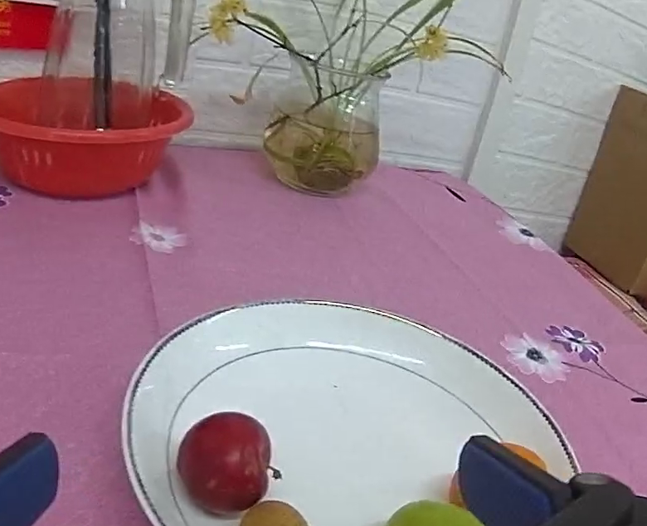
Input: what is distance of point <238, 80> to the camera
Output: 0.595 metres
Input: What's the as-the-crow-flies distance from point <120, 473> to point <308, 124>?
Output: 0.378 metres
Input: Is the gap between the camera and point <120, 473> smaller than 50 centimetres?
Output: yep
